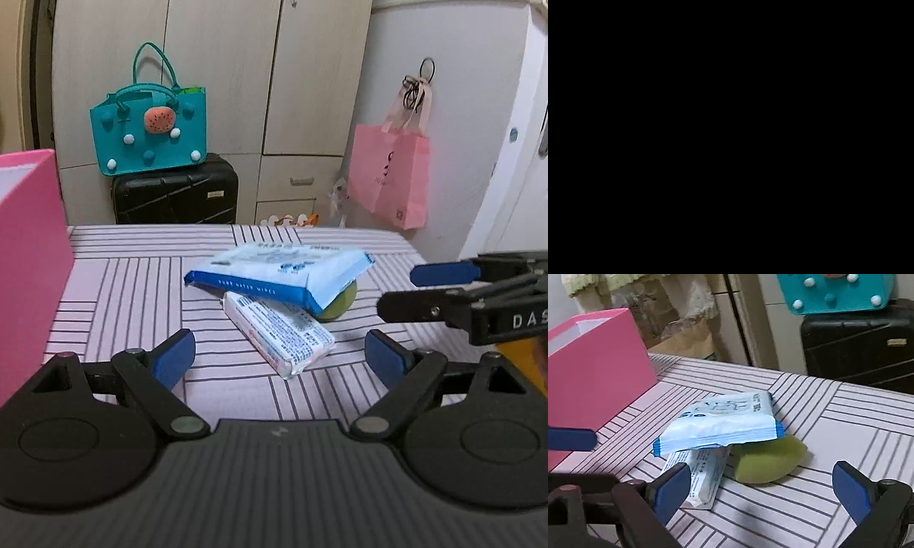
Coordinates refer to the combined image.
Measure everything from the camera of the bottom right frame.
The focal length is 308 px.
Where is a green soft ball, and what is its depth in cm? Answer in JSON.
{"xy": [769, 457], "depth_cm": 20.6}
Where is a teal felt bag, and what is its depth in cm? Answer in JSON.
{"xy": [833, 274], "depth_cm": 72.8}
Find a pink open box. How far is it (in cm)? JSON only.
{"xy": [559, 376], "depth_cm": 28.6}
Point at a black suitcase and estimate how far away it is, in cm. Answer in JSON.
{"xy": [864, 344], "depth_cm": 79.0}
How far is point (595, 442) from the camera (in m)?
0.218
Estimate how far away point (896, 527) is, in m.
0.069
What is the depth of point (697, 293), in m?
1.277
